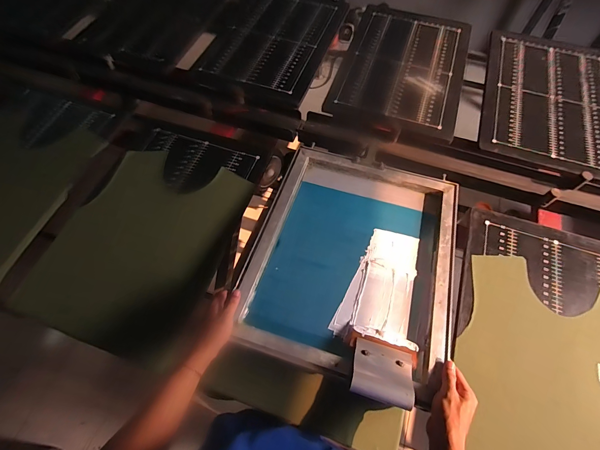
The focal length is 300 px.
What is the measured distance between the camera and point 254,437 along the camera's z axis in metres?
0.421

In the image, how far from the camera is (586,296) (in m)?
0.663

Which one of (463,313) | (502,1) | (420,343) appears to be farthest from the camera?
(502,1)

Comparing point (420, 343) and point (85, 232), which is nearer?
point (420, 343)

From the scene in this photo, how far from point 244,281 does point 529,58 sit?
3.793 feet

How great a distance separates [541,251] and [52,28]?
166.5 centimetres

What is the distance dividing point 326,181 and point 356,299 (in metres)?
0.306

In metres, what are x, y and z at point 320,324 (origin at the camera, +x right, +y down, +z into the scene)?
(0.040, 0.195, 0.595)

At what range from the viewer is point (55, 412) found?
1.288 meters

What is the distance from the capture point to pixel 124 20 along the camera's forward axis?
45.92 inches

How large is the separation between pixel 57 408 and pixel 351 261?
1.488m

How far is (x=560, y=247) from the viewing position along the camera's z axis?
70.7 cm

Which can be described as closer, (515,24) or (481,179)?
(481,179)

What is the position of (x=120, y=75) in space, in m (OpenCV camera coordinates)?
(-0.560, -0.467, 0.948)

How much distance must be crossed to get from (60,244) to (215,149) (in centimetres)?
44.7

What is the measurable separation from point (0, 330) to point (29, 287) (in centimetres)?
115.0

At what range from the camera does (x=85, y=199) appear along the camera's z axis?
30.94 inches

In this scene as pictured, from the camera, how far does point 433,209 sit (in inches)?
28.70

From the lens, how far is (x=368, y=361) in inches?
20.47

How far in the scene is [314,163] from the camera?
2.626 ft

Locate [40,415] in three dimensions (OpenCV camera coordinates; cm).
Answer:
(-108.6, 79.7, 127.2)

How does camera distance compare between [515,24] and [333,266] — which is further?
[515,24]

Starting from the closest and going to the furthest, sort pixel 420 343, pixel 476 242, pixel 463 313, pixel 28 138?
pixel 420 343 < pixel 463 313 < pixel 476 242 < pixel 28 138
